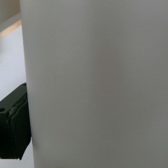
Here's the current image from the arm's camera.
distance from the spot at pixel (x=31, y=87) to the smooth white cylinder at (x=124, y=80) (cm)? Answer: 4.0 cm
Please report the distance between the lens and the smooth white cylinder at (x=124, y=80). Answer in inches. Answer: 2.0 in
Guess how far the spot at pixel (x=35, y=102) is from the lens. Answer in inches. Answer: 2.6 in
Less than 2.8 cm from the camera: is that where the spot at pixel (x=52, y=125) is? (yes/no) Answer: no
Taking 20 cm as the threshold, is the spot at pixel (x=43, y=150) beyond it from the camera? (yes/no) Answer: no
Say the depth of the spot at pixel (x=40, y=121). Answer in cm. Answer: 6.9 cm
